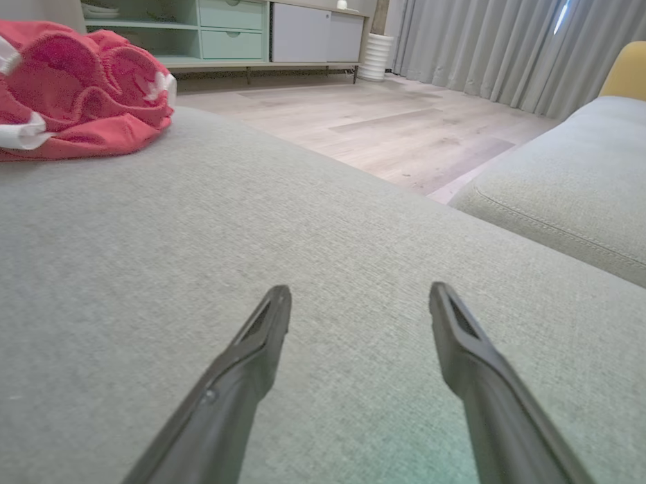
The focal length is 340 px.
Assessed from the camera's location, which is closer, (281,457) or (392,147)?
(281,457)

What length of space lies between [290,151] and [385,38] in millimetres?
3098

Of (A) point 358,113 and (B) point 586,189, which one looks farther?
(A) point 358,113

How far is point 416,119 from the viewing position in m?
2.18

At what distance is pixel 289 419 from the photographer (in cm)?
12.2

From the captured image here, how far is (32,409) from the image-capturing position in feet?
0.41

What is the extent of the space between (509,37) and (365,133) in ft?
7.15

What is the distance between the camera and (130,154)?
31.5cm

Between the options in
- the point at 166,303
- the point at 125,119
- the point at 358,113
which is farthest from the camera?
the point at 358,113

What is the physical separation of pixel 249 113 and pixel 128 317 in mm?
1842

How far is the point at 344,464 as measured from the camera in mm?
110

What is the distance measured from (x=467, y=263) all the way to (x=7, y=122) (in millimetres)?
359

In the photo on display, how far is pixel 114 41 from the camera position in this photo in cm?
35.1

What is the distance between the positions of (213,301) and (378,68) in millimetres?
3348

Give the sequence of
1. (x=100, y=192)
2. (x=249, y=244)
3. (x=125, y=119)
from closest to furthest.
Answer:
(x=249, y=244)
(x=100, y=192)
(x=125, y=119)

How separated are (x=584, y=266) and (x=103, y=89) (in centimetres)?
43.1

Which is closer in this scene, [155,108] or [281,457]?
[281,457]

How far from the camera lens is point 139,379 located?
0.13 metres

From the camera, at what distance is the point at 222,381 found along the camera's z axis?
0.07m

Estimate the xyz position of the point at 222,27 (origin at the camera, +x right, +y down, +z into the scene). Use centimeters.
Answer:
(-53.5, -114.7, 194.6)

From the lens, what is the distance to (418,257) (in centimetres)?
21.7

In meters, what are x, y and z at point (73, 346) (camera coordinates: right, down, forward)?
(-0.103, 0.044, 0.146)

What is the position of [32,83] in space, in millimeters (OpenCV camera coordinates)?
(-225, -123, 285)
